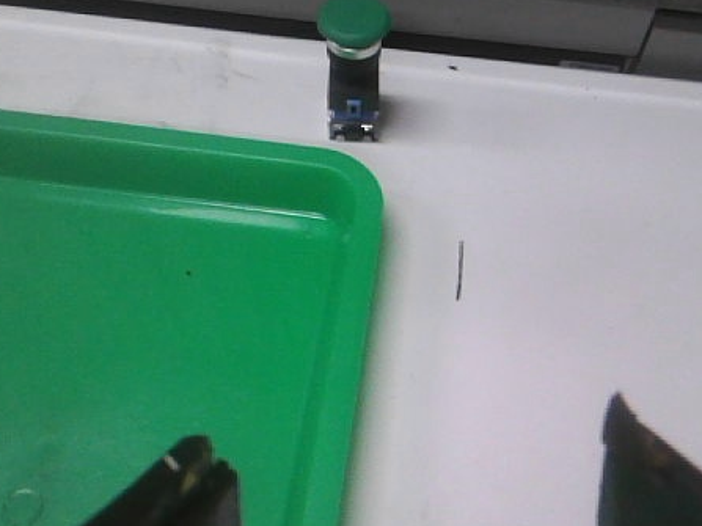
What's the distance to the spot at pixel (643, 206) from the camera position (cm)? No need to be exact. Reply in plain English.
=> It's 43 cm away.
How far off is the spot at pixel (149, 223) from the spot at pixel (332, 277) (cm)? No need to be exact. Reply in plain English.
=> They're about 10 cm apart.
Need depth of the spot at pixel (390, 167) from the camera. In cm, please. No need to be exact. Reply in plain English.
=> It's about 44 cm away.
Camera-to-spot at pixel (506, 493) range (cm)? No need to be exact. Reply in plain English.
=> It's roughly 33 cm from the lens.
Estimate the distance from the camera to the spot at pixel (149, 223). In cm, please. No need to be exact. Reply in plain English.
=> About 41 cm from the camera.
